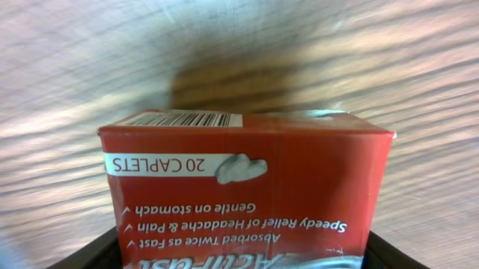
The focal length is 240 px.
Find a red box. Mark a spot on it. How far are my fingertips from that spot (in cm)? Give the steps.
Where the fingertips would meet: at (236, 222), depth ≈ 9.5 cm
Red box: at (245, 190), depth ≈ 6.1 cm
Ahead = object depth − fingertip depth = 6.1 − 9.5 = -3.4 cm
Right of the fingertips ≈ 0.2 cm
Down from the fingertips ≈ -2.1 cm
Total distance = √(ahead² + right² + down²) = √((-3.4)² + 0.2² + (-2.1)²) = 4.0 cm
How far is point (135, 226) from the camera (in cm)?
6.3
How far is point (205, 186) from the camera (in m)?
0.060
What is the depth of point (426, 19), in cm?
10.3
